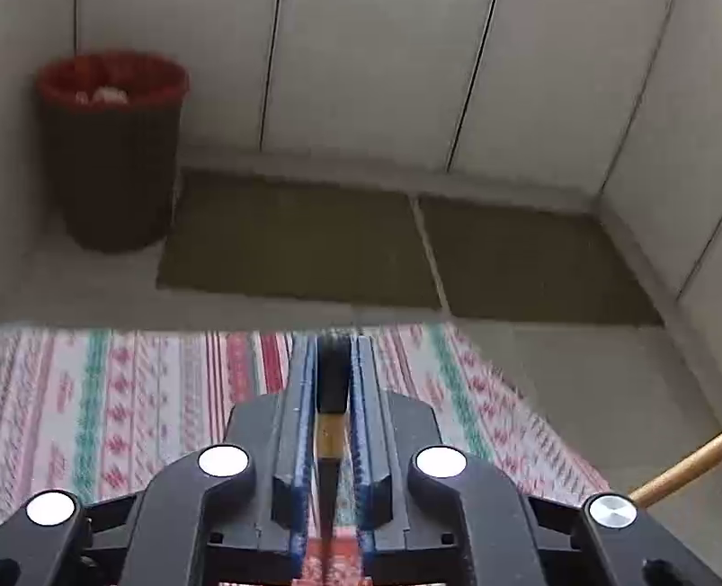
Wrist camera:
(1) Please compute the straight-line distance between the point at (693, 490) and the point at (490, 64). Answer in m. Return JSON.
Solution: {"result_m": 0.863}
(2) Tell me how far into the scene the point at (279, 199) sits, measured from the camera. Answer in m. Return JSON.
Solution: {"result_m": 1.122}
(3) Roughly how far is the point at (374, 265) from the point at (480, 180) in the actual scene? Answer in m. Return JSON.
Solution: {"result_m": 0.356}
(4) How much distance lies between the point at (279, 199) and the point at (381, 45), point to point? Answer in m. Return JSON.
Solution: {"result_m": 0.375}
